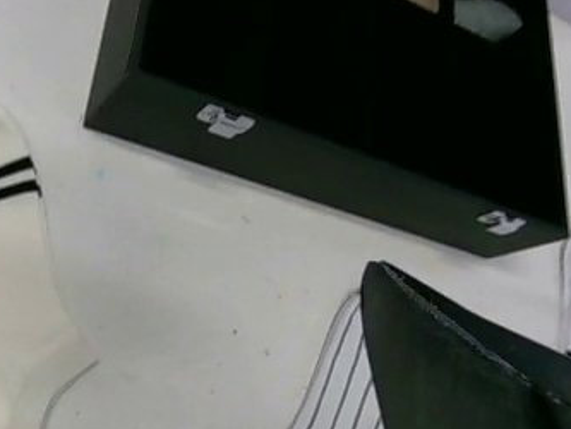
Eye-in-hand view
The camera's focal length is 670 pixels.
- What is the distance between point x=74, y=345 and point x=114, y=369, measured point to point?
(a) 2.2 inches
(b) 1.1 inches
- b
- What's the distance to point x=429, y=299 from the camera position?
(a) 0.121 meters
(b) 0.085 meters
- a
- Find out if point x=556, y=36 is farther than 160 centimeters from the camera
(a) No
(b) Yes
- a
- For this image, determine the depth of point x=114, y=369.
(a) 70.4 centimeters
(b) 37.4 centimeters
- b
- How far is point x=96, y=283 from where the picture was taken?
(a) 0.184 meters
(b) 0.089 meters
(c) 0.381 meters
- c
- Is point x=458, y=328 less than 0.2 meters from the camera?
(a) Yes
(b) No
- a
